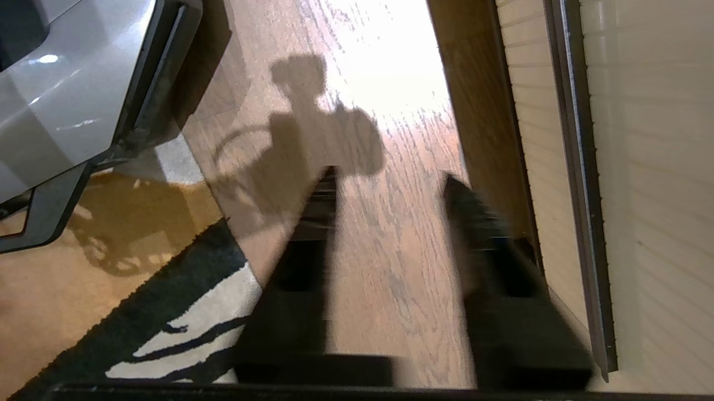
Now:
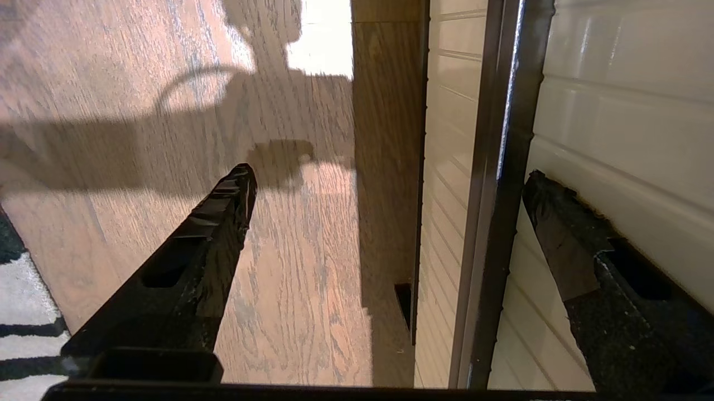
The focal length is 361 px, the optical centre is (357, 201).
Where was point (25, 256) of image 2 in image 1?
[247, 264]
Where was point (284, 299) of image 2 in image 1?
[425, 269]
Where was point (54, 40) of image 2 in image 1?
[256, 113]
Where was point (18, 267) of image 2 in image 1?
[244, 272]
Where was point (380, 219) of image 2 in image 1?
[489, 187]
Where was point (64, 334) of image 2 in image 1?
hidden
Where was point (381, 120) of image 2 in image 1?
[474, 109]
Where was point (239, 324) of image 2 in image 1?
[393, 295]
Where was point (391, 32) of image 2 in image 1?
[468, 45]
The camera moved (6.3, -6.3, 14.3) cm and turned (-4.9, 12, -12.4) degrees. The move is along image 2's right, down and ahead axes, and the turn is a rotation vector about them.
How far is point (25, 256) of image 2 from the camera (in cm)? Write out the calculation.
Match in image 1: (247, 264)
Lens distortion: small
Without the rotation = (247, 264) rotated by (4.9, -12, 12.4) degrees = (150, 201)
Parallax in x = 150 − 25 = 125 px
Pixels from centre = 150 − 357 = -207 px
Depth = (focal length × move right − pixels from centre × move ahead) ÷ parallax = (361 × 6.3 − (-207) × 14.3) ÷ 125 = (2274.3 − (-2960.1)) ÷ 125 = 5234.4 ÷ 125 = 41.9 cm
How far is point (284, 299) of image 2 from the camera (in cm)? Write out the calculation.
Match in image 1: (425, 269)
Lens distortion: small
Without the rotation = (425, 269) rotated by (4.9, -12, 12.4) degrees = (336, 241)
Parallax in y = 241 − 299 = -58 px
Pixels from centre = 241 − 201 = 40 px
Depth = (focal length × move down − pixels from centre × move ahead) ÷ parallax = (361 × (-6.3) − 40 × 14.3) ÷ (-58) = (-2274.3 − 572) ÷ (-58) = -2846.3 ÷ (-58) = 49.1 cm
